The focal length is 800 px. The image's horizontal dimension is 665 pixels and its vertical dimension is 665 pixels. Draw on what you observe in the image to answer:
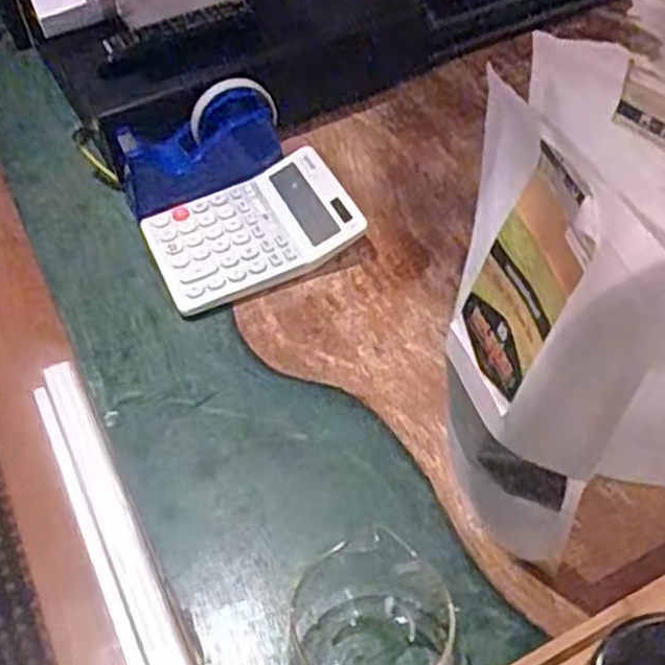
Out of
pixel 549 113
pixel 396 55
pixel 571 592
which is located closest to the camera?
pixel 549 113

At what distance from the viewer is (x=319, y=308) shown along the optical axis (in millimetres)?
710

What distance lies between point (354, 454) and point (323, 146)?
1.283ft

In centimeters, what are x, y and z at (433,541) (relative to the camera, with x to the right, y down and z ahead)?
(7.0, 14.6, 56.0)

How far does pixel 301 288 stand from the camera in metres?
0.73

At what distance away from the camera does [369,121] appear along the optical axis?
35.57 inches

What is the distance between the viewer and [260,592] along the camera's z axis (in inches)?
21.23

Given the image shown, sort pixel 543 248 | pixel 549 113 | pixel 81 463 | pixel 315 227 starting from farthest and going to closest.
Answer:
pixel 315 227
pixel 81 463
pixel 549 113
pixel 543 248

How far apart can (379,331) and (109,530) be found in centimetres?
27.3

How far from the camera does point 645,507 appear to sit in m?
0.57

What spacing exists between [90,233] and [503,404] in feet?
1.59

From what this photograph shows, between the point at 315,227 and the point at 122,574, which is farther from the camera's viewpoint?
the point at 315,227

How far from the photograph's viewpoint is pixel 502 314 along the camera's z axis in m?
0.46

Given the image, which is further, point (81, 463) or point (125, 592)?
point (81, 463)

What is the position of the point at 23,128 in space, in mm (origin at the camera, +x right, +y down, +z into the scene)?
(-353, -233, 913)

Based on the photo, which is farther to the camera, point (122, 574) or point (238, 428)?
point (238, 428)

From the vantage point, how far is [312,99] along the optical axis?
3.191ft

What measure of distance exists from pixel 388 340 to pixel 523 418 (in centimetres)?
24.8

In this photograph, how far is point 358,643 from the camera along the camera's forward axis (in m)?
0.51

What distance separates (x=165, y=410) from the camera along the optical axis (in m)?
0.65

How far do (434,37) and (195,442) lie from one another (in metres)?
0.60

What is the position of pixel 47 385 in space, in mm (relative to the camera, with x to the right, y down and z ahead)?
(-239, 44, 663)

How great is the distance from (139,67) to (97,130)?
84 millimetres
